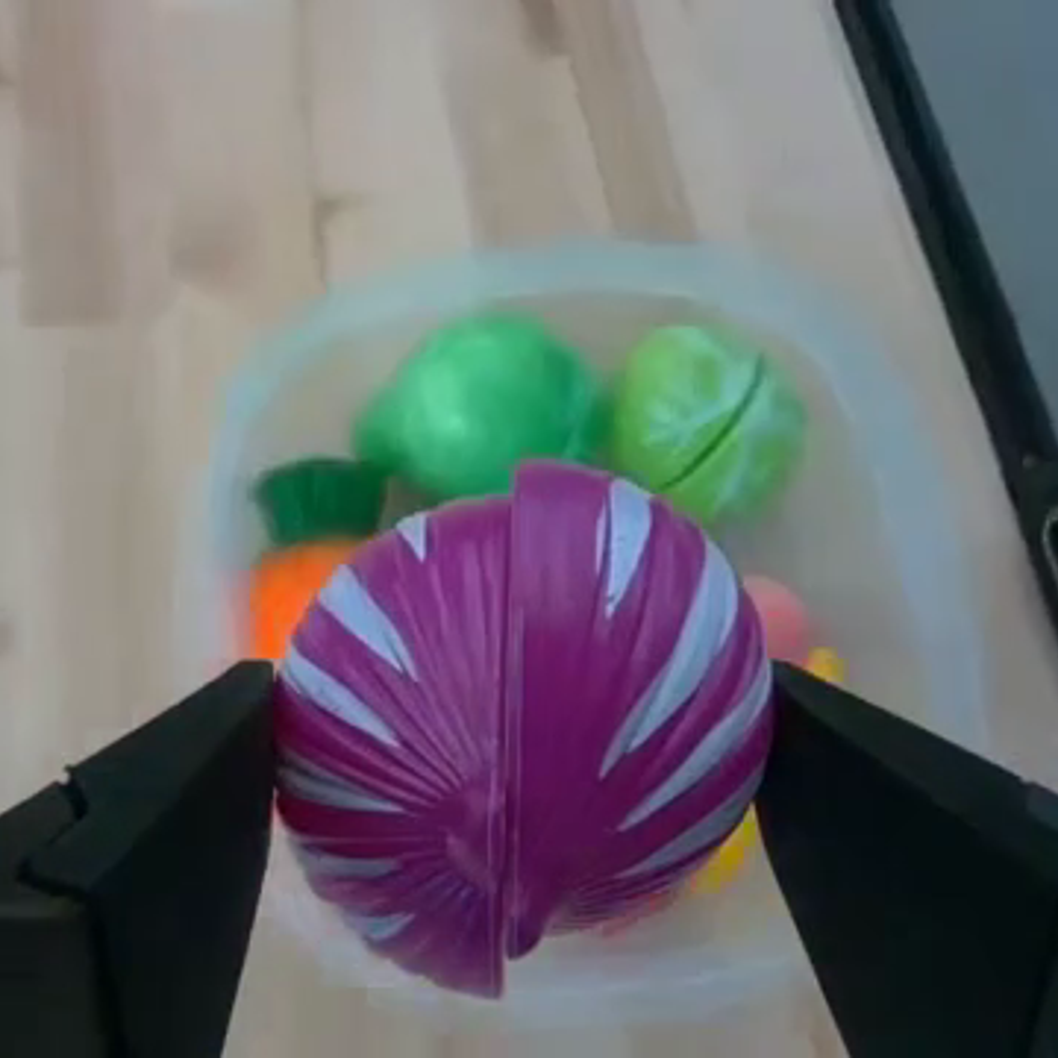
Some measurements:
**Question:** Looking at the purple-striped ball located at <521, 721>, how wide is it? Roughly is fine.
**Answer:** 5 centimetres

**Question:** Estimate how far from the lens the purple-striped ball located at <521, 721> is. Roughly is fine.
**Answer:** 9 centimetres

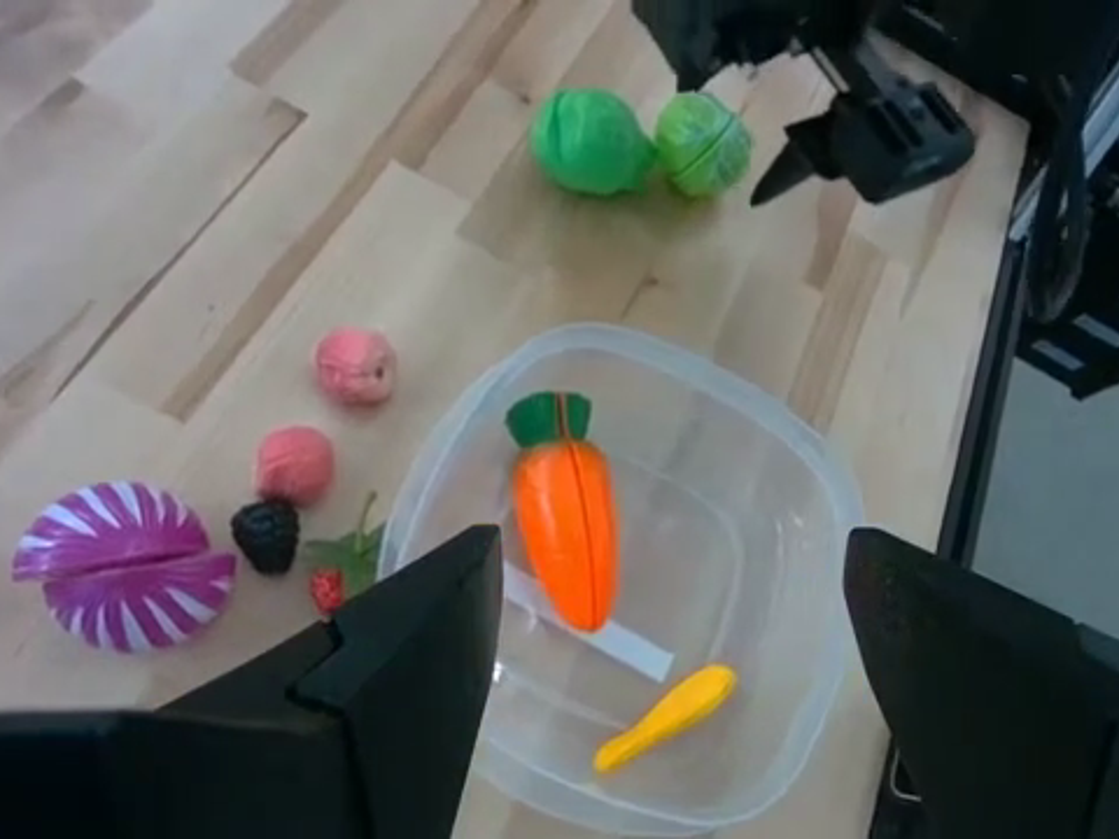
**Question:** Looking at the orange carrot located at <562, 518>, how wide is it? Roughly is fine.
**Answer:** 4 centimetres

**Question:** Estimate how far from the lens the orange carrot located at <562, 518> is. Roughly is fine.
**Answer:** 28 centimetres

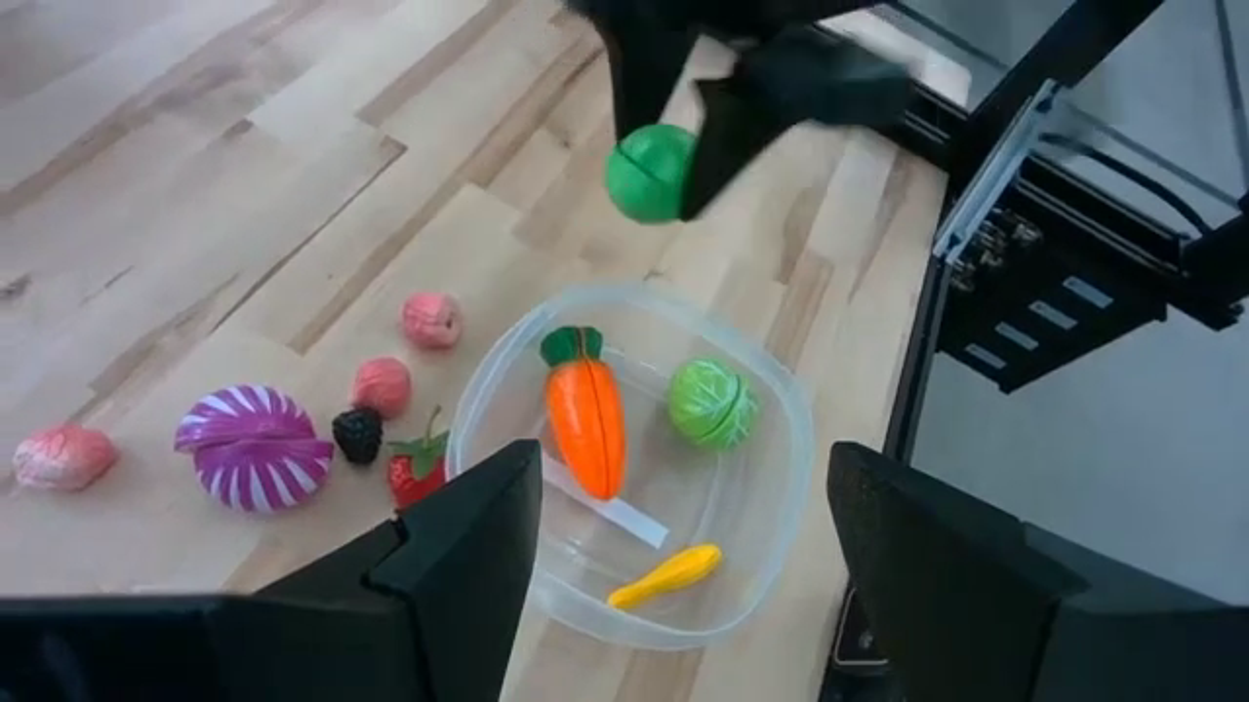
**Question:** Looking at the light green ball located at <711, 402>, how wide is it? Roughly is fine.
**Answer:** 5 centimetres

**Question:** Estimate how far from the lens the dark berry located at <360, 431> is. Roughly is fine.
**Answer:** 30 centimetres

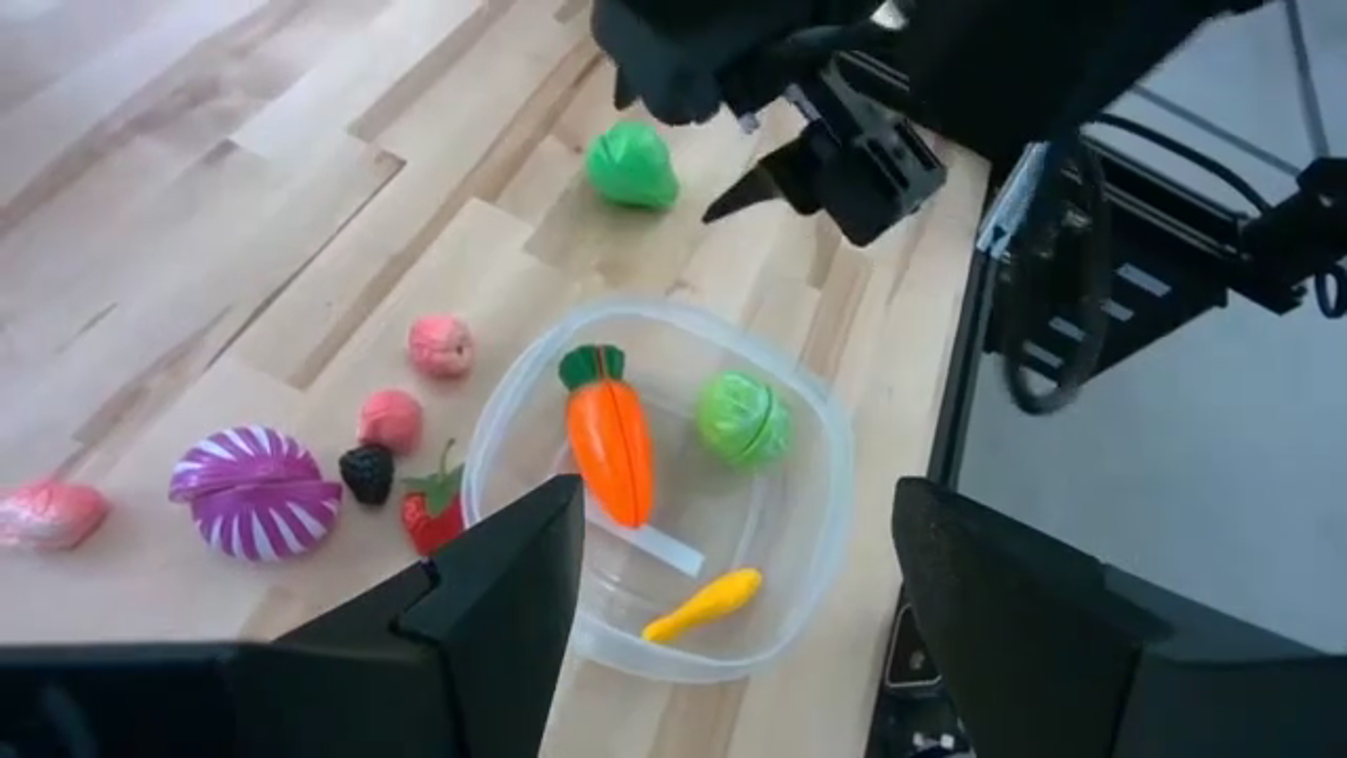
**Question:** Looking at the green ball located at <741, 417>, how wide is it? Roughly is fine.
**Answer:** 5 centimetres

**Question:** Estimate how far from the lens the green ball located at <741, 417> is. Roughly is fine.
**Answer:** 34 centimetres

